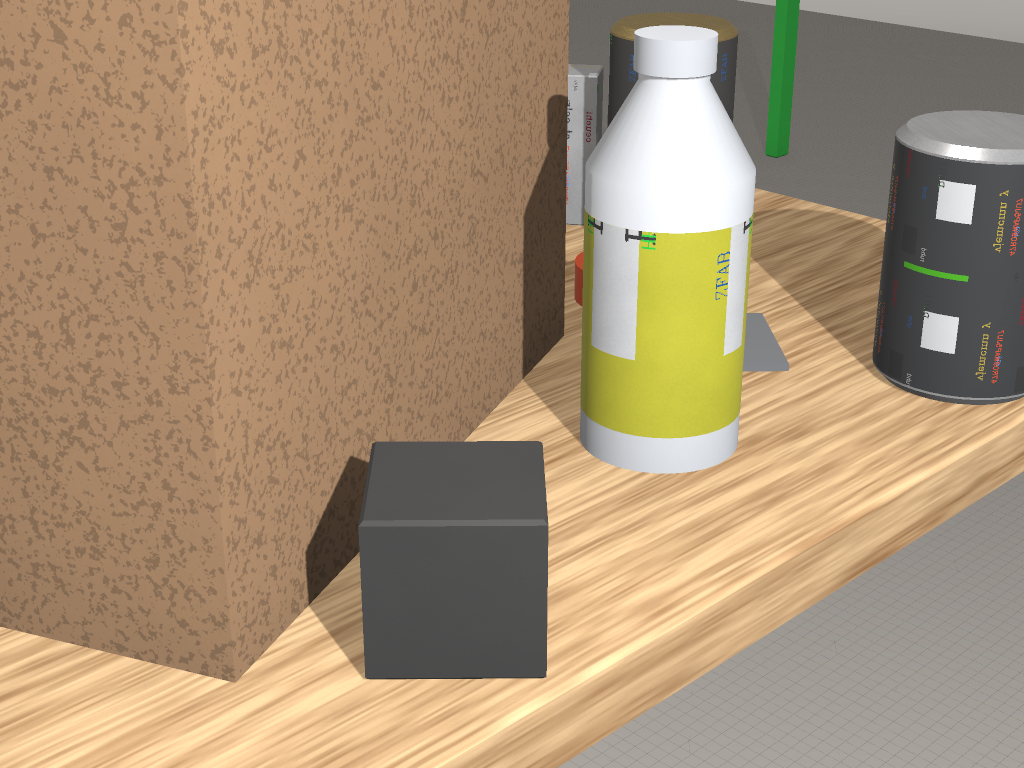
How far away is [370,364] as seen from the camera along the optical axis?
0.508 meters

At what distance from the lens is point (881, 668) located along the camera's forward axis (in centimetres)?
167.5

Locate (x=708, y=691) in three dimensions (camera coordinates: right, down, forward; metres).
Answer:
(0.213, 0.334, 1.635)

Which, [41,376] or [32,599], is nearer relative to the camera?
[41,376]

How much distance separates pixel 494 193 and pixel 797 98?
3802 mm

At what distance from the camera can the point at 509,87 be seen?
59.3 centimetres

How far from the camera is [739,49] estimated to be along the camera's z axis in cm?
487.8

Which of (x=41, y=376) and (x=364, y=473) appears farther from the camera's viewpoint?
(x=364, y=473)

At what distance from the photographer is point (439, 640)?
445 mm

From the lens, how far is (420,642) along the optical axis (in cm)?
44.6

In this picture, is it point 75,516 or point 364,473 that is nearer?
point 75,516

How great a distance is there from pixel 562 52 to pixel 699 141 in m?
0.133

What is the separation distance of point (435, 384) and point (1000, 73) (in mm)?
4355

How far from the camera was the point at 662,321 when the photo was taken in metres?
0.552

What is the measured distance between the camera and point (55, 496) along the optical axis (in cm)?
44.8

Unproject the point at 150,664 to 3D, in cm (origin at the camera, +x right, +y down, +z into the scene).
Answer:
(-11.0, 8.6, 45.9)

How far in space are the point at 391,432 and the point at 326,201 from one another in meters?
0.104

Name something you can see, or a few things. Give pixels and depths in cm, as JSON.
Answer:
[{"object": "bottle", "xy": [666, 266], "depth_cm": 54.3}, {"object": "can", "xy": [954, 259], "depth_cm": 61.0}]
